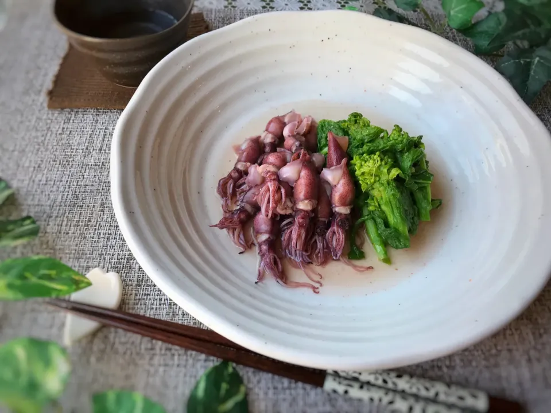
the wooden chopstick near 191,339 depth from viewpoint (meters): 0.264
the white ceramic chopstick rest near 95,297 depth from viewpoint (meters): 0.275
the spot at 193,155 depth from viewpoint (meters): 0.331
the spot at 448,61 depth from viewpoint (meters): 0.330
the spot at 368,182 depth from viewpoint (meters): 0.294
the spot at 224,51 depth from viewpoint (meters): 0.341
